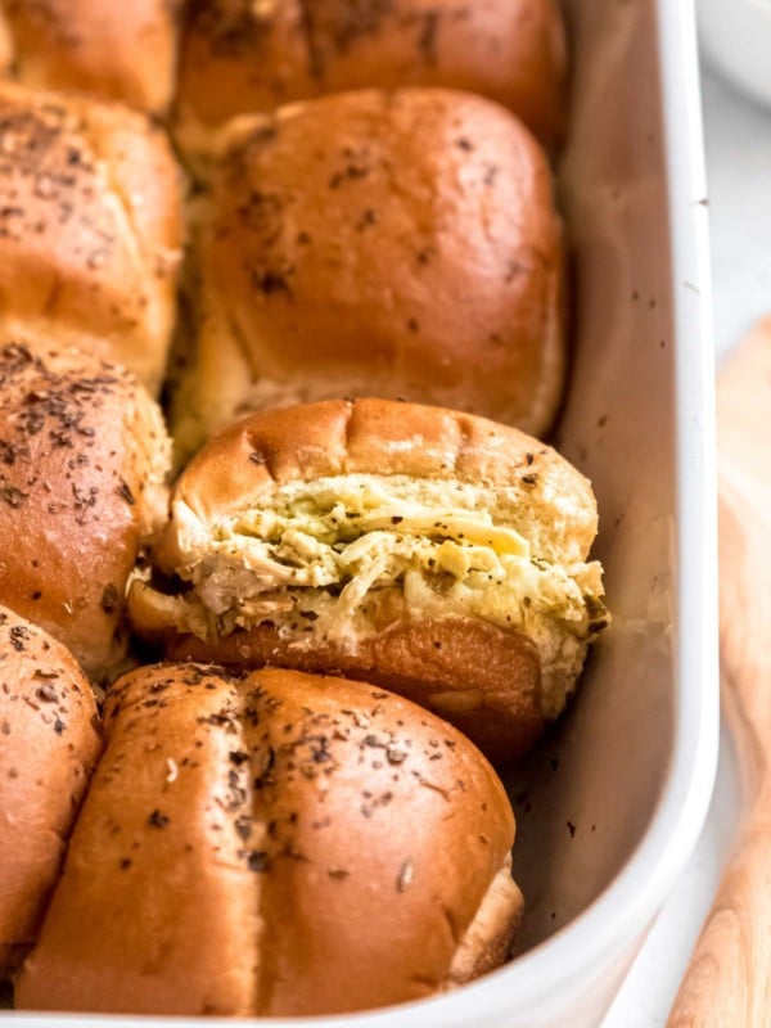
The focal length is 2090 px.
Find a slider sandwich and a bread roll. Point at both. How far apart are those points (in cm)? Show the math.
Slider sandwich: at (387, 562), depth: about 29.9 cm
Bread roll: at (274, 853), depth: about 27.2 cm
Offset in the image plane: about 4.0 cm
Depth offset = 29.9 - 27.2 = 2.7 cm
Distance = sqrt(offset in the image plane^2 + depth offset^2) = sqrt(4.0^2 + 2.7^2) = 4.8 cm
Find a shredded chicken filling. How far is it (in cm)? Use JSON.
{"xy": [391, 572], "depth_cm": 30.0}
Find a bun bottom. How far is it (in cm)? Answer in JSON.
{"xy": [415, 672], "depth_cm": 30.2}
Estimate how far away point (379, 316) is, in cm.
35.0
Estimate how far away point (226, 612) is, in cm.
30.7
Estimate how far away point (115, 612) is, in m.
0.319
